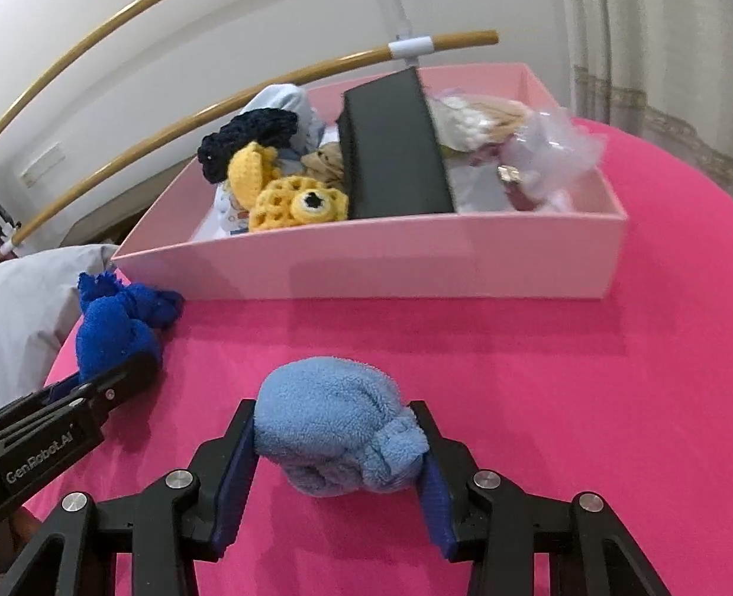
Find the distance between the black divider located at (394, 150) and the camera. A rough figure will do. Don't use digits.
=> seventeen centimetres
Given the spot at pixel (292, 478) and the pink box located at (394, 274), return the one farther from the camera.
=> the pink box located at (394, 274)
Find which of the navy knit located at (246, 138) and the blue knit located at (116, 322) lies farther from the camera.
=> the navy knit
